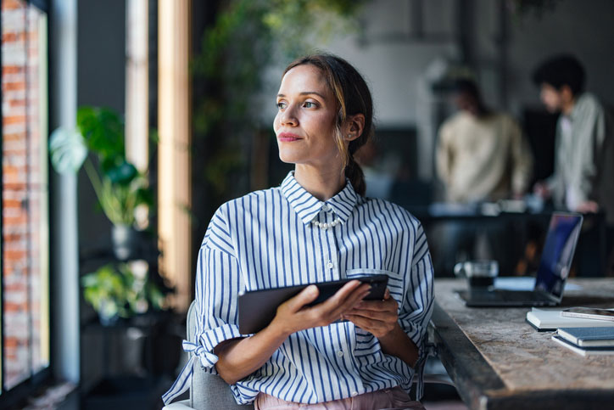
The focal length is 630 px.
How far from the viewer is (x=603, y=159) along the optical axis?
3.48 m

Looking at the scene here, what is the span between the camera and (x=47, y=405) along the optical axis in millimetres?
2471

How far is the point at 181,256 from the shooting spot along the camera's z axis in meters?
4.81

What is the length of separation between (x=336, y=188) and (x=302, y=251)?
0.20 metres

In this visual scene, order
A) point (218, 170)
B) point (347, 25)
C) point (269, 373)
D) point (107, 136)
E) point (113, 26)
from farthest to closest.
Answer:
point (347, 25), point (218, 170), point (113, 26), point (107, 136), point (269, 373)

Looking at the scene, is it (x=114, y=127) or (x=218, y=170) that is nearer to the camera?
(x=114, y=127)

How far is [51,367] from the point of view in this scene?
280cm

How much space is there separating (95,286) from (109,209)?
1.10ft

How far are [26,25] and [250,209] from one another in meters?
1.86

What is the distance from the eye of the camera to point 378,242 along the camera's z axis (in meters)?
1.31

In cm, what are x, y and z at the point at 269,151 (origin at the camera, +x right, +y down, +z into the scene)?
(-37, -53, 627)

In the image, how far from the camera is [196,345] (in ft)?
4.00

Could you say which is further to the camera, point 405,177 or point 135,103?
point 405,177

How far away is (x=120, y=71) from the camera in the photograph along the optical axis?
331cm

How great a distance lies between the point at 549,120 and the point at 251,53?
339cm

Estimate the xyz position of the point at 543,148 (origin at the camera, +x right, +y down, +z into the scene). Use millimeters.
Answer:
(2543, -603, 6836)

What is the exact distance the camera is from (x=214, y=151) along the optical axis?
596cm

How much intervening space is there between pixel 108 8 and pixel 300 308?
103 inches

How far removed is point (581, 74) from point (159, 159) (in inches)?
106

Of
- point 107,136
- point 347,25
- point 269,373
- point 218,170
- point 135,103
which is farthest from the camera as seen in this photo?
point 347,25

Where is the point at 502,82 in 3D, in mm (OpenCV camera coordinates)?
(2125, -1328, 6902)

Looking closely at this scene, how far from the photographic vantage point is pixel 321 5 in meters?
5.80

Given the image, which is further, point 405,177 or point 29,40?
point 405,177
